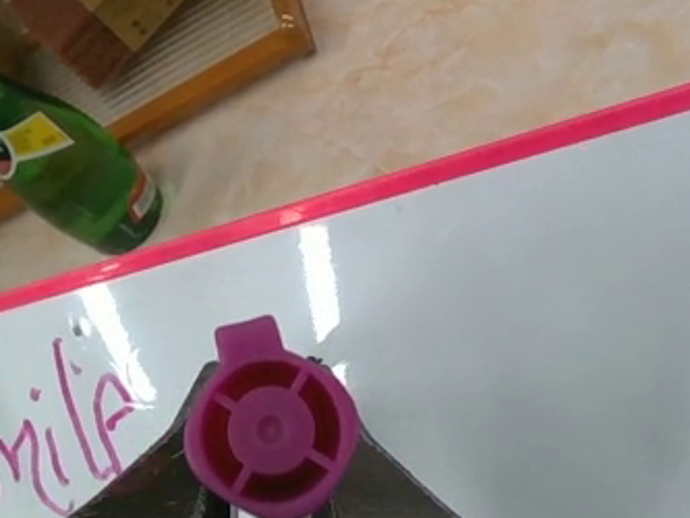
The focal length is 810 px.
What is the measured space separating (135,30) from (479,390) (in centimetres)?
47.5

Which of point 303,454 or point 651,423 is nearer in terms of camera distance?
point 303,454

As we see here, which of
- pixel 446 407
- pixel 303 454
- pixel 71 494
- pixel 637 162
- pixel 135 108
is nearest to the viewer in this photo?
pixel 303 454

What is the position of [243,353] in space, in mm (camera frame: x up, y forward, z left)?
(-9, 80, 10)

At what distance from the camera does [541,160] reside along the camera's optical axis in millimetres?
189

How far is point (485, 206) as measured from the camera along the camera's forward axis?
0.195 metres

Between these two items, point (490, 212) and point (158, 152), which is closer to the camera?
point (490, 212)

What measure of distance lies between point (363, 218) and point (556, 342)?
55mm

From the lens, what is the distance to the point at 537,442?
0.655ft

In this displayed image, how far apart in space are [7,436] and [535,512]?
162mm

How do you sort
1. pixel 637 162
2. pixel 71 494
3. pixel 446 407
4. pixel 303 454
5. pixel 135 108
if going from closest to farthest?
1. pixel 303 454
2. pixel 637 162
3. pixel 446 407
4. pixel 71 494
5. pixel 135 108

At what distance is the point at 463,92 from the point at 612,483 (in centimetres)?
32.6

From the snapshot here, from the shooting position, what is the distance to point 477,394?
203 millimetres

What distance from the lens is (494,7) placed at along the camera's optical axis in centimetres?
50.5

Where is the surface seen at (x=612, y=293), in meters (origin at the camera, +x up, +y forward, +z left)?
(-0.008, 0.190, -0.061)

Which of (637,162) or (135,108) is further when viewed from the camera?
(135,108)

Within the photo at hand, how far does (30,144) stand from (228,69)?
0.154 m

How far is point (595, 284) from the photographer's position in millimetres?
191

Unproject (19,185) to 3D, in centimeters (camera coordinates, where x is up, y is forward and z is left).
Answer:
(4.3, 46.7, 19.1)

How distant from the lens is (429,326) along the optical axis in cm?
20.4

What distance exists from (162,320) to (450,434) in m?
0.085

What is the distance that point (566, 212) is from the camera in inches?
7.47

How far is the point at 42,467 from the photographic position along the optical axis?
249 millimetres
